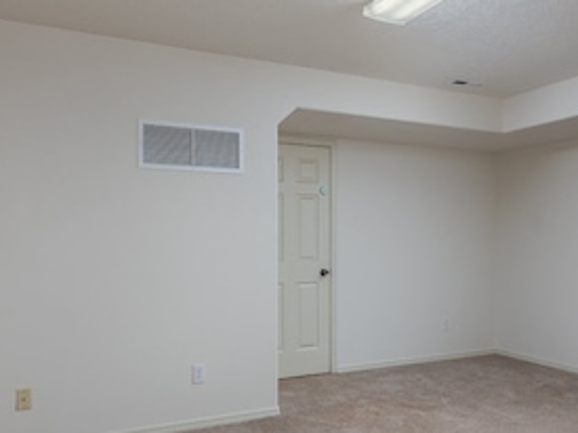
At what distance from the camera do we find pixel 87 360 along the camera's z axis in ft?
12.3

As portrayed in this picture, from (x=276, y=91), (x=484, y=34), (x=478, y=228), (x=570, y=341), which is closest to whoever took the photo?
(x=484, y=34)

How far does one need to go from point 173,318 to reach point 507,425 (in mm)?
2322

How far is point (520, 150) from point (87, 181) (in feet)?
13.6

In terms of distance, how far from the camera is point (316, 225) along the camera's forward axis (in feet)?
17.8

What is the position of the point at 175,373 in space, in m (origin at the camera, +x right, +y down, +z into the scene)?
(-0.70, 1.03, 3.92)

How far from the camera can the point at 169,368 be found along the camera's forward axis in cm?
392

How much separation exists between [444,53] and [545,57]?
70 cm

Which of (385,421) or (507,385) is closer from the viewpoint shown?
(385,421)

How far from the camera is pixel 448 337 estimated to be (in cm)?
585

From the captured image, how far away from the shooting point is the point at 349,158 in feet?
18.2

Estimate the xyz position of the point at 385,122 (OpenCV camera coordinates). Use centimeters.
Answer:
(82, -76, 475)

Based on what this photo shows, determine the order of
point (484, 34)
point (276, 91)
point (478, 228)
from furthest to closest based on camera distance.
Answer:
point (478, 228)
point (276, 91)
point (484, 34)

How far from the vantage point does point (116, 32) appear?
3817 mm

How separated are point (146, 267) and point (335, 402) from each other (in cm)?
172

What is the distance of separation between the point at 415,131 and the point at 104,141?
101 inches

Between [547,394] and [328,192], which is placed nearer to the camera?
[547,394]

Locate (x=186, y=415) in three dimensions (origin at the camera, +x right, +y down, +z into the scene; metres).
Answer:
(-0.64, 1.31, 3.93)

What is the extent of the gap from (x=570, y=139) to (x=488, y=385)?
2.42 metres

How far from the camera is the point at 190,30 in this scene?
3.69 metres

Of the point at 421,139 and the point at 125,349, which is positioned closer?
the point at 125,349

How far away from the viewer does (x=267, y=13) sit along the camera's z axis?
3348 millimetres

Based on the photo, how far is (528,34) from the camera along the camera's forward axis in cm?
337
